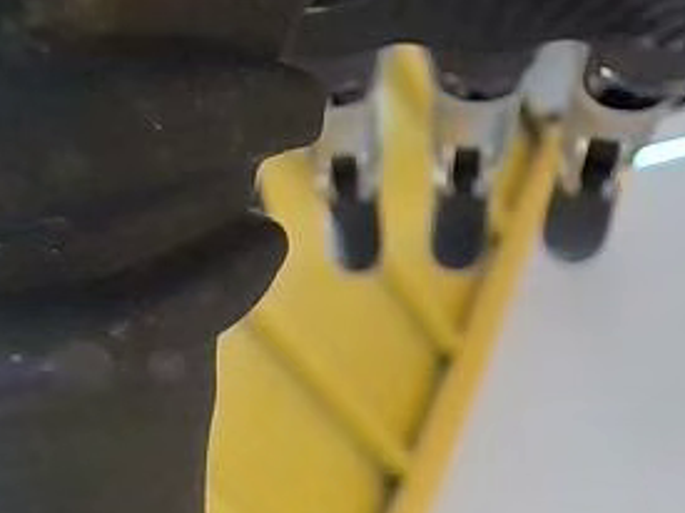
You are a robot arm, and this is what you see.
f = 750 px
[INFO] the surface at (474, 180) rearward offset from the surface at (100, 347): 11.9 cm
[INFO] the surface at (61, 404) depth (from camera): 6.5 cm
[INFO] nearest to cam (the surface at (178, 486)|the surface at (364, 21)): The surface at (178, 486)
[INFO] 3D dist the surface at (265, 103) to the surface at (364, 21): 4.8 cm
